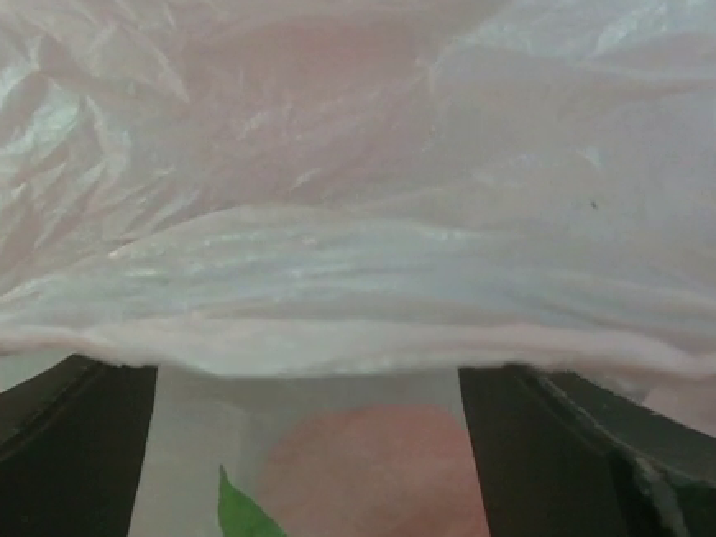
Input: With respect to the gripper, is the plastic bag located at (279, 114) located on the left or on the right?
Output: left
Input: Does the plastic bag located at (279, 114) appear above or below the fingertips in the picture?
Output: above
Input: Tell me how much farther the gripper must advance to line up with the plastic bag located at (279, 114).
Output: 11 cm
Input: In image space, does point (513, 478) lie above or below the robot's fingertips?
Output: below
